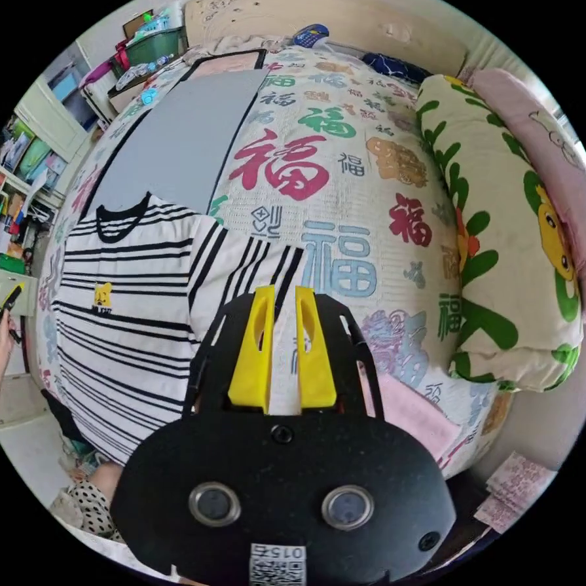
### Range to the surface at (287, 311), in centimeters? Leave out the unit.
38

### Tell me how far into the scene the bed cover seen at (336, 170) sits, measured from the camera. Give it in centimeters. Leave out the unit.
43

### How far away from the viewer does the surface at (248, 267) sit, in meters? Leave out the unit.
0.38

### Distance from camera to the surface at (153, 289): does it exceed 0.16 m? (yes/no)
yes

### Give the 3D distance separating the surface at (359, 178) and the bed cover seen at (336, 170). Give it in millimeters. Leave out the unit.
65

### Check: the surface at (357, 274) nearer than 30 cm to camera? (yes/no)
no

